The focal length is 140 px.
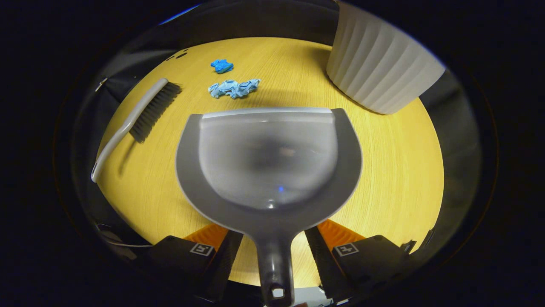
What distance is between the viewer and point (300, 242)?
0.134 metres

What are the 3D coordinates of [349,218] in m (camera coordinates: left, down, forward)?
(-0.099, 0.091, 0.140)

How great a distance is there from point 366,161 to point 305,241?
0.148m

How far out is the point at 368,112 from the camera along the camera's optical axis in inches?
7.54

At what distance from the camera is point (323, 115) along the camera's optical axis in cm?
15.8

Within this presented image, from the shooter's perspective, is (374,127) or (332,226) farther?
(374,127)

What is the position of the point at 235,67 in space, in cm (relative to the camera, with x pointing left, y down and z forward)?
(8.3, -22.1, 22.9)

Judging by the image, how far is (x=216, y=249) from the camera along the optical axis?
69 mm

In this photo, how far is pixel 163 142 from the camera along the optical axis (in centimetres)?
17.3

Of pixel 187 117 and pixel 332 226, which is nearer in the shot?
pixel 332 226

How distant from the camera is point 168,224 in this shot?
0.133 meters

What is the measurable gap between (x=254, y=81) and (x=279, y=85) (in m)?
0.048

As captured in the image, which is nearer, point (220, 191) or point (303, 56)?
point (220, 191)

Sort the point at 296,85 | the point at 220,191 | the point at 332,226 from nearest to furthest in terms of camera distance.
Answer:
the point at 332,226
the point at 220,191
the point at 296,85

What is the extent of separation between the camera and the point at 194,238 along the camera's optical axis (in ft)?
0.254

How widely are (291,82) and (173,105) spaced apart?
233mm

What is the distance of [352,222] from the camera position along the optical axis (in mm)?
138

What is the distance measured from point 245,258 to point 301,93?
28.8 centimetres

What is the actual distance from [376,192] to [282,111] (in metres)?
0.183

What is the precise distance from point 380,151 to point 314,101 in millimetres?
142

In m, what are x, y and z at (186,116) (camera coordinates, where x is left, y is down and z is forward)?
(0.148, -0.078, 0.188)

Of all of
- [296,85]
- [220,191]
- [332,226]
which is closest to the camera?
[332,226]

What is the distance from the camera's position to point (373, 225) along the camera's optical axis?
0.438 feet
